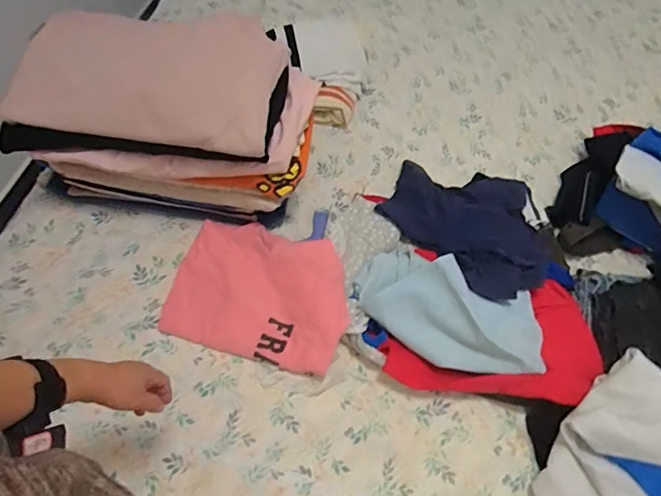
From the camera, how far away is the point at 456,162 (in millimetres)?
1192

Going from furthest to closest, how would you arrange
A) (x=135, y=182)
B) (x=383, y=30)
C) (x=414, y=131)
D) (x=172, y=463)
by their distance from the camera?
(x=383, y=30), (x=414, y=131), (x=135, y=182), (x=172, y=463)

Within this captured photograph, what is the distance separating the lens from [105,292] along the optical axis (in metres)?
1.001

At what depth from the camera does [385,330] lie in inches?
36.34

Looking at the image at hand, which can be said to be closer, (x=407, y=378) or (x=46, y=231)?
(x=407, y=378)

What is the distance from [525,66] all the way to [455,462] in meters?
1.095

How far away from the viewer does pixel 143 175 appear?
0.959 meters

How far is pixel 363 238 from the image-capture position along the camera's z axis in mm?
1022

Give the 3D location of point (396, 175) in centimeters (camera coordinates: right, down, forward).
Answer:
(15.8, -17.3, 116.4)

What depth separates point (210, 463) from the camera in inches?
33.27

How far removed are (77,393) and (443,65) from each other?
120.0 centimetres

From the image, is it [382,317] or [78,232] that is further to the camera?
[78,232]

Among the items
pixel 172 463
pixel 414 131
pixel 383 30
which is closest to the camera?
pixel 172 463

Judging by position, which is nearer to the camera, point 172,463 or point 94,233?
point 172,463

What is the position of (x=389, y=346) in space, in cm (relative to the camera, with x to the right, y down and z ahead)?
(11.0, 18.4, 91.0)

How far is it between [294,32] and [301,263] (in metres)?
0.640

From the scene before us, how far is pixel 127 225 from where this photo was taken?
3.524ft

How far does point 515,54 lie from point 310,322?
103.5cm

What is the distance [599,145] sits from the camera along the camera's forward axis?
1.178 m

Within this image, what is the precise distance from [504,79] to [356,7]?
1.565ft

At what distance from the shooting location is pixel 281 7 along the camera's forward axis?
4.713 feet

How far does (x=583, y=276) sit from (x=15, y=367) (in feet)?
3.383

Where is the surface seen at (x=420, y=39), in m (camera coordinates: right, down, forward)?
(0.256, -0.595, 1.389)
